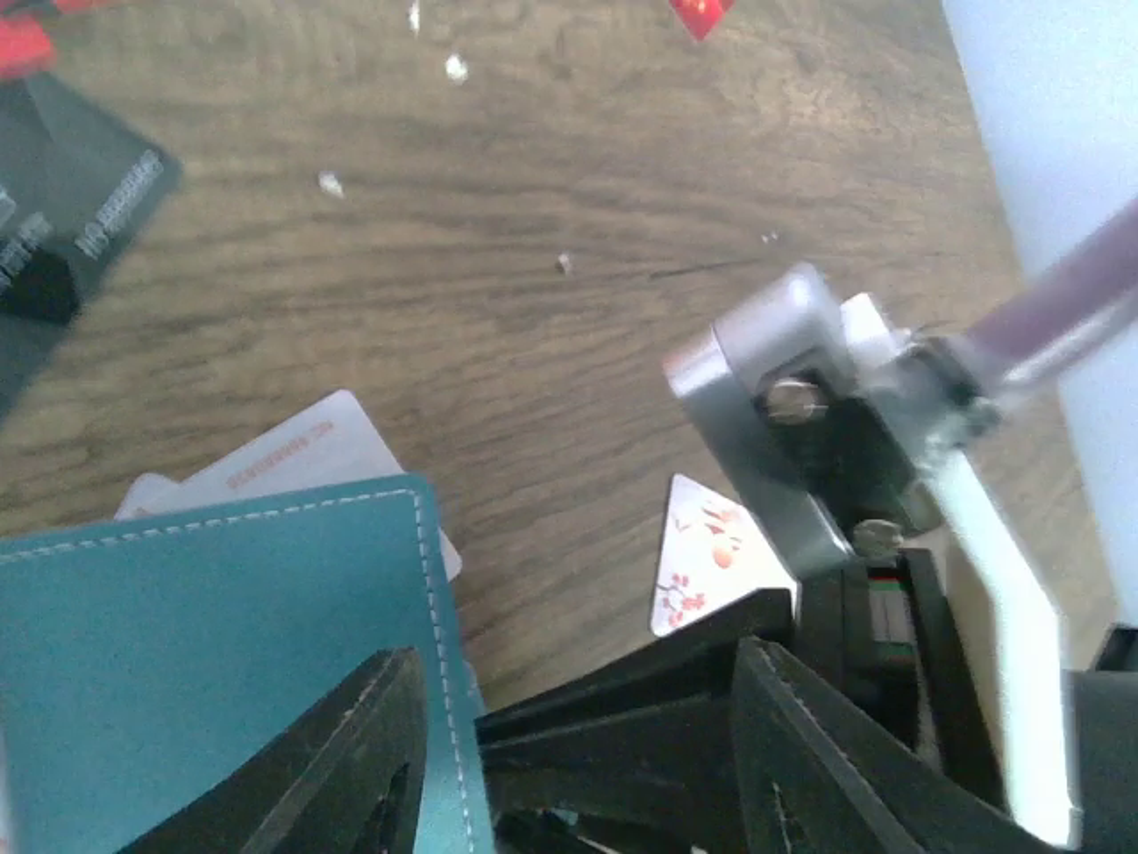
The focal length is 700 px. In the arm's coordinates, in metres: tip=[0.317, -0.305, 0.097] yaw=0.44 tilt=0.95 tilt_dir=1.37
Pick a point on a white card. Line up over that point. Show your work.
White card: at (717, 559)
Going straight down, the gripper lands at: (453, 676)
Offset right in the picture: about 0.129 m
Offset up in the picture: about 0.031 m
Picture right, in the arm's axes = (cos(yaw), sin(yaw)) = (cos(0.44), sin(0.44)) = (0.905, 0.426)
Picture up, in the arm's axes = (-sin(yaw), cos(yaw)) = (-0.426, 0.905)
Move = offset right * picture right + offset up * picture up = 0.129 * (0.905, 0.426) + 0.031 * (-0.426, 0.905) = (0.104, 0.083) m
New position = tip + move = (0.317, -0.305) + (0.104, 0.083) = (0.421, -0.222) m
Distance to move = sqrt(0.104^2 + 0.083^2) = 0.133 m
Lined up before moving (within 0.02 m)? 0.133 >= 0.02, so no
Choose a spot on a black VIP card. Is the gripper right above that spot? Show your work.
Black VIP card: at (84, 182)
Going straight down, the gripper lands at: (453, 676)
Offset right in the picture: about -0.065 m
Offset up in the picture: about 0.097 m
Picture right, in the arm's axes = (cos(yaw), sin(yaw)) = (cos(0.44), sin(0.44)) = (0.905, 0.426)
Picture up, in the arm's axes = (-sin(yaw), cos(yaw)) = (-0.426, 0.905)
Move = offset right * picture right + offset up * picture up = -0.065 * (0.905, 0.426) + 0.097 * (-0.426, 0.905) = (-0.100, 0.060) m
New position = tip + move = (0.317, -0.305) + (-0.100, 0.060) = (0.217, -0.245) m
Distance to move = sqrt((-0.100)^2 + 0.060^2) = 0.117 m
Lined up (within 0.02 m)? 0.117 >= 0.02, so no
